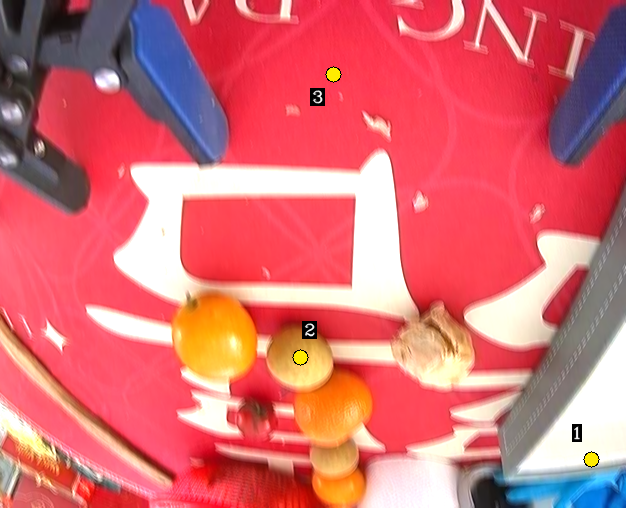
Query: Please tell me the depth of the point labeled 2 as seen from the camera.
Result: From the viewpoint of this photo, the point labeled 2 is 144 mm away.
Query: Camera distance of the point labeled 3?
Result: Relative to the camera, the point labeled 3 sits at a depth of 103 mm.
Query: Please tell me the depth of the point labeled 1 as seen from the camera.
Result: The point labeled 1 sits 154 mm from the camera.
